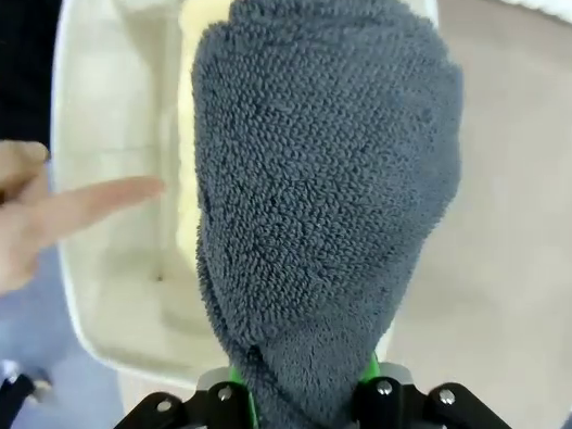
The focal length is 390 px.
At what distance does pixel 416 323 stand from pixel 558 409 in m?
0.260

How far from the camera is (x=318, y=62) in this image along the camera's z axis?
3.04 inches

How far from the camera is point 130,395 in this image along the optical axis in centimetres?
45.2

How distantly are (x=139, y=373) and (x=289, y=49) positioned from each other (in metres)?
0.261

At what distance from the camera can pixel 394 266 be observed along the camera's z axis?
0.312ft

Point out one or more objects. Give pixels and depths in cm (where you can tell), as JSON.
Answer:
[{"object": "grey towel", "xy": [321, 209], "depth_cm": 8.5}, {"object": "yellow towel", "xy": [188, 131]}, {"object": "basket", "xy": [70, 164], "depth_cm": 23.5}]

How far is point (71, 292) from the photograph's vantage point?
0.247 meters

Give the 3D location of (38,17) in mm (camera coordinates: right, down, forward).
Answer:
(-312, -251, 383)

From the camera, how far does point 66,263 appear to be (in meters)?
0.242

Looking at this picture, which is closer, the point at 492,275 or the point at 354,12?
the point at 354,12

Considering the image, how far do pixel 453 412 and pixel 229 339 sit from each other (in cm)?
6.4

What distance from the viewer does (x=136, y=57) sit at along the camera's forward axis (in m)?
0.277

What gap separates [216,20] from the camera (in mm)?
247

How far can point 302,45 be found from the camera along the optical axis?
0.076 meters

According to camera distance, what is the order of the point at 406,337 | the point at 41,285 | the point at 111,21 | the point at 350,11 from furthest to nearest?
1. the point at 41,285
2. the point at 406,337
3. the point at 111,21
4. the point at 350,11

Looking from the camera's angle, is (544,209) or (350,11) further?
(544,209)

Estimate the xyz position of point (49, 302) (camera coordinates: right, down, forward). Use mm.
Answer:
(-1025, 365, 1458)

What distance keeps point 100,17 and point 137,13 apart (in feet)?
0.152
